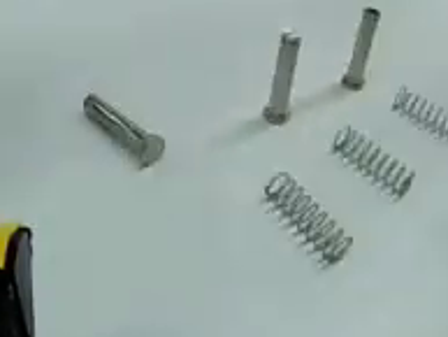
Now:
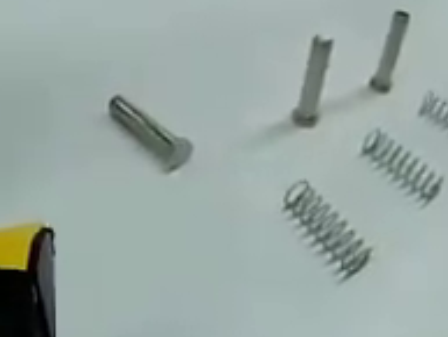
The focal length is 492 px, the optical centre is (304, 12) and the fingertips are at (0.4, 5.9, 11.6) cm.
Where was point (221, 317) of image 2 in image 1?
[199, 310]
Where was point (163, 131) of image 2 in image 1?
[136, 128]
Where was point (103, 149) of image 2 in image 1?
[78, 148]
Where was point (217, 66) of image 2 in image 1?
[190, 65]
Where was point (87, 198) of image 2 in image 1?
[64, 197]
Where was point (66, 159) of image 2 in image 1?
[43, 159]
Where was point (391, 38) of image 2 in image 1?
[361, 35]
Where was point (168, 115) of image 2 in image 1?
[139, 114]
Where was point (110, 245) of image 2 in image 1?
[89, 242]
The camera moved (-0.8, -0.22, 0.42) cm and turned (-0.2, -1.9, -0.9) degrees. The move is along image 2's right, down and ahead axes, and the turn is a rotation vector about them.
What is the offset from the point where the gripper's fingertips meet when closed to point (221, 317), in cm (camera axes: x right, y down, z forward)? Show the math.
Match in image 1: (199, 310)
Lens distortion: too large to triangulate
Depth by eye ≈ 17.2 cm
Right of the camera ≈ -3.4 cm
Down from the camera ≈ 12.5 cm
From the fingertips = (right, down, depth) − fingertips = (-3.4, 12.5, 17.2) − (0.4, 5.9, 11.6) = (-3.8, 6.6, 5.6) cm
Between the fingers? no
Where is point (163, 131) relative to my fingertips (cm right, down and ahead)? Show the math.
Match in image 1: (136, 128)
Lens distortion: too large to triangulate
Depth by eye ≈ 24.8 cm
Right of the camera ≈ -7.5 cm
Down from the camera ≈ 6.3 cm
From the fingertips = (right, down, depth) − fingertips = (-7.5, 6.3, 24.8) − (0.4, 5.9, 11.6) = (-7.9, 0.4, 13.2) cm
Between the fingers? no
